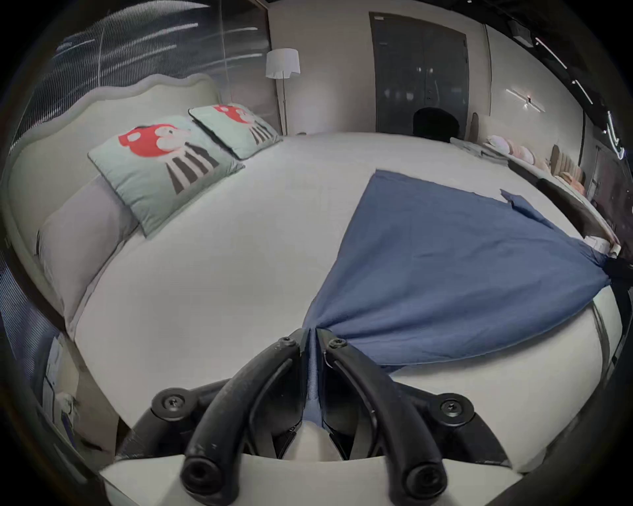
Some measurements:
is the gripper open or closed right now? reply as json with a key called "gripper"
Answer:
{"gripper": "closed"}
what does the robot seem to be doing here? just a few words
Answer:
spreading or folding fabric on a bed
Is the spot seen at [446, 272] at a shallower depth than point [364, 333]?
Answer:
Nope.
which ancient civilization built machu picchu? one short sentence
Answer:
the inca built machu picchu.
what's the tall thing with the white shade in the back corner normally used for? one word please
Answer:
lighting
